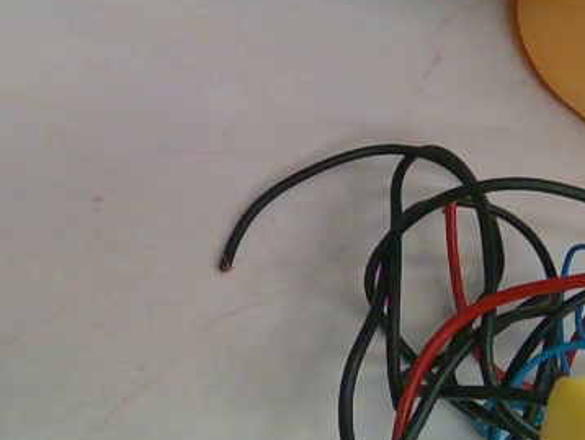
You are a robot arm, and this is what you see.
- How far is pixel 286,282 from where the picture was taken?
- Around 19 cm.
- ok so pixel 584,115 and pixel 41,247, which one is further away from the camera in this shot
- Pixel 584,115.
- how far pixel 286,282 from pixel 584,115
- Around 15 cm.
